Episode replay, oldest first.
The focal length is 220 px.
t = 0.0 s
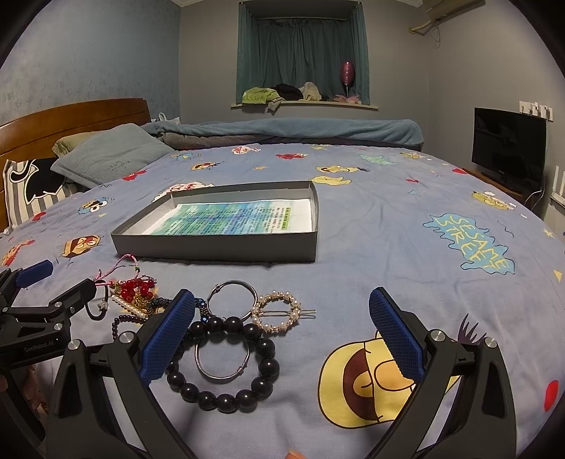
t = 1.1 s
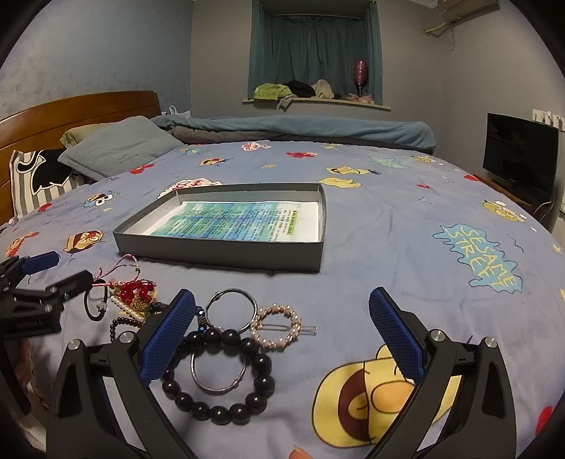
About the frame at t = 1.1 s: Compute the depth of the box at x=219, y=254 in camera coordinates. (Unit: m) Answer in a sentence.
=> Its depth is about 0.222m.
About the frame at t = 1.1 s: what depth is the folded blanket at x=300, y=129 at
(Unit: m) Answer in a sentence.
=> It's 1.130m away.
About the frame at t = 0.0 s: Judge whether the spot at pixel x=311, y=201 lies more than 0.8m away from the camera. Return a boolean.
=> False
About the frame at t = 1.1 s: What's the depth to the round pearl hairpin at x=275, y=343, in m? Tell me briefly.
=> Roughly 0.144m.
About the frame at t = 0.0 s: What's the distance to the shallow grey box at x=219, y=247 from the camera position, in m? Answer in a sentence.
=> Its depth is about 0.228m.
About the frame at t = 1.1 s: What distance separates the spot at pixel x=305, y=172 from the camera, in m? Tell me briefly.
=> 0.569m from the camera.
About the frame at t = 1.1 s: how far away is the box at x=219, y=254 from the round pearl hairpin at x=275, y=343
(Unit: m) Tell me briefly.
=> About 0.114m, straight-line.
